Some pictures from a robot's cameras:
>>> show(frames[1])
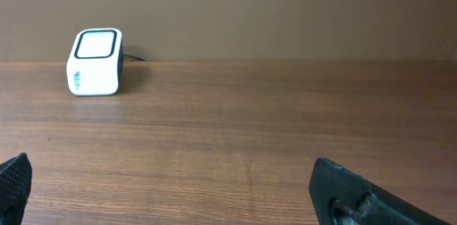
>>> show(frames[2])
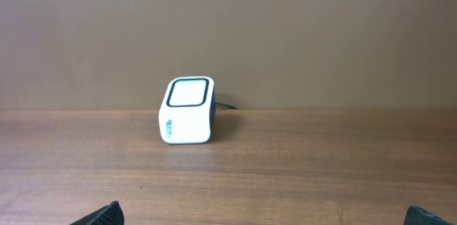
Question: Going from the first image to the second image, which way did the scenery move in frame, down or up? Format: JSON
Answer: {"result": "down"}

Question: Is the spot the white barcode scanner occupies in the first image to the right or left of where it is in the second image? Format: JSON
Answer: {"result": "left"}

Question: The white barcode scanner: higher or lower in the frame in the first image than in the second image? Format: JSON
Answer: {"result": "higher"}

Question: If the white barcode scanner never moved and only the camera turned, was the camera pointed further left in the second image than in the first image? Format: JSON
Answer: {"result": "yes"}

